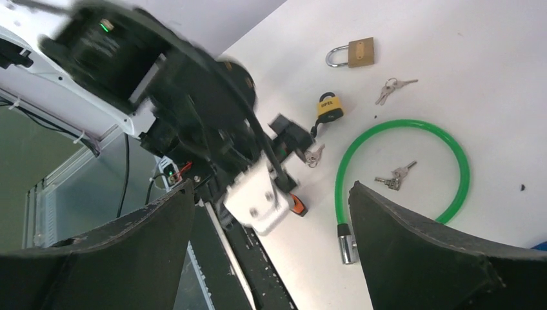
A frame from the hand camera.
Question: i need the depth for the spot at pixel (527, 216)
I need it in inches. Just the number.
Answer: 13.9

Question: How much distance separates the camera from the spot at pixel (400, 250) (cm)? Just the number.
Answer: 8.9

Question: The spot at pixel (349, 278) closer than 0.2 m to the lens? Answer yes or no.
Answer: No

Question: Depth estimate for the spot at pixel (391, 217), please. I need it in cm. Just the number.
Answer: 9.5

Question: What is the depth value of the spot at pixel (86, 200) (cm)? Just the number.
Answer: 73.1

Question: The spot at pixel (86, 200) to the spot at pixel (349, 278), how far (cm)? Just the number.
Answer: 69.4

